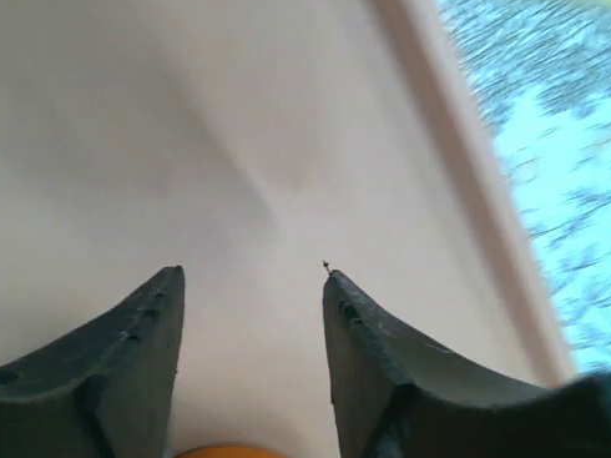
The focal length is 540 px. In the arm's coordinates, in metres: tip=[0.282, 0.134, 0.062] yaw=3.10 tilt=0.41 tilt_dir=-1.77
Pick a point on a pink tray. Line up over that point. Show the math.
Pink tray: at (39, 95)
Going straight down, the gripper lands at: (245, 220)
Gap right in the image ≈ -0.061 m
Gap up in the image ≈ 0.044 m
Image right, in the arm's axes = (cos(yaw), sin(yaw)) = (cos(3.10), sin(3.10)) = (-0.999, 0.042)
Image up, in the arm's axes = (-sin(yaw), cos(yaw)) = (-0.042, -0.999)
Move = gap right · image right + gap up · image up = -0.061 · (-0.999, 0.042) + 0.044 · (-0.042, -0.999) = (0.059, -0.047) m
Target = tip + move = (0.282, 0.134) + (0.059, -0.047) = (0.341, 0.087) m
Distance to move = √(0.059² + (-0.047)²) = 0.075 m
Already lined up (within 0.02 m)? 0.075 ≥ 0.02, so no
